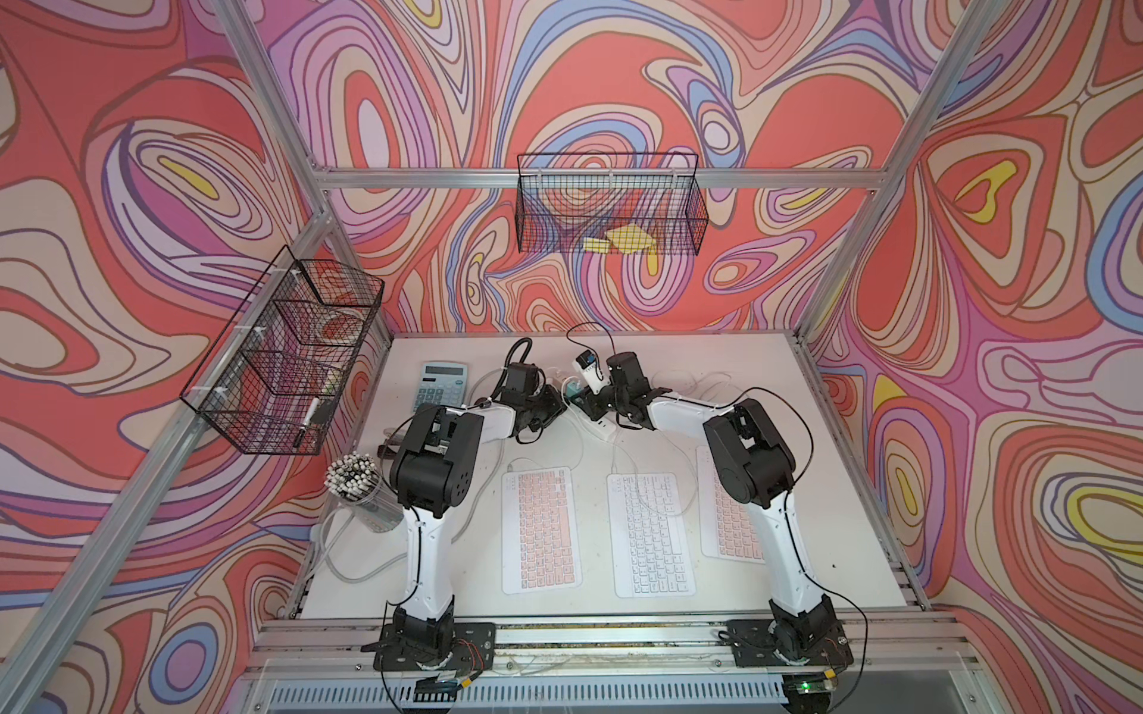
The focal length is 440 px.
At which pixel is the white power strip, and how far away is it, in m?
(605, 426), 1.013 m
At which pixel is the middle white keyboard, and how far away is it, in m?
(651, 558), 0.843 m
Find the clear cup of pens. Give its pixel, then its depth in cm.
(353, 478), 75.2 cm
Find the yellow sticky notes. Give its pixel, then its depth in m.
(629, 238), 0.928 m
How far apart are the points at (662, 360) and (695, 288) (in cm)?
21.2
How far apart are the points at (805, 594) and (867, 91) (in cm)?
89.4
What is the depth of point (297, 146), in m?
0.844
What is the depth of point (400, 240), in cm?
104.4
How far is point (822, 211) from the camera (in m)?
0.997
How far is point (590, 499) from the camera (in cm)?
92.5
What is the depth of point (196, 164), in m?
0.649
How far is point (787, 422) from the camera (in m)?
0.626
